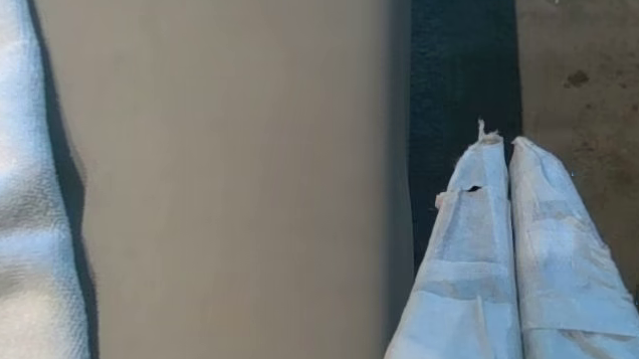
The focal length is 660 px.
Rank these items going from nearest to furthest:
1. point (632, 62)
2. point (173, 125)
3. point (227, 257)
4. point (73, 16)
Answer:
point (227, 257) → point (173, 125) → point (73, 16) → point (632, 62)

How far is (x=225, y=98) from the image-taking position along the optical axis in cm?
30.6

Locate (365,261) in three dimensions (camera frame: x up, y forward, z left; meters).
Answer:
(-0.036, 0.281, -0.020)

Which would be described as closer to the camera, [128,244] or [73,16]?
[128,244]

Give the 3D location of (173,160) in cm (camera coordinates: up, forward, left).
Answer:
(0.8, 29.9, 6.1)

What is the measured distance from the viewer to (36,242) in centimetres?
27.6

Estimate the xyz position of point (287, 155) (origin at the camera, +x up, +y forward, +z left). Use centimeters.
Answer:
(1.0, 29.4, 1.2)

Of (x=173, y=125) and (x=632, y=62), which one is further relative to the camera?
(x=632, y=62)

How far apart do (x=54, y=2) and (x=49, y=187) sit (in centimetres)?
9.8

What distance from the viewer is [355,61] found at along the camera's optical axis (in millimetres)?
309

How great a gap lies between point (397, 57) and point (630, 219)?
484 mm

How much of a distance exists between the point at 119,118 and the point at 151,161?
2.6cm

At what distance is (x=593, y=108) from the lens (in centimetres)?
73.2

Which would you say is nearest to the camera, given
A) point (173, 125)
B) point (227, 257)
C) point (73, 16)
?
point (227, 257)

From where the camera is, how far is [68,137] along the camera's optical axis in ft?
1.008

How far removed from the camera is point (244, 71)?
309mm

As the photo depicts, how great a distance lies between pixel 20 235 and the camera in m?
0.275

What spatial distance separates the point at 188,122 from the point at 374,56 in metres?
0.089

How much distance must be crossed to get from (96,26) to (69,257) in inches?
4.31

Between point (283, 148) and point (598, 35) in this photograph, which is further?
point (598, 35)

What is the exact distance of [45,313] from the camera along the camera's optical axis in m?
0.273

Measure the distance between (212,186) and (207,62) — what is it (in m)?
0.059

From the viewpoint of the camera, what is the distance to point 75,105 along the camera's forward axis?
0.312m
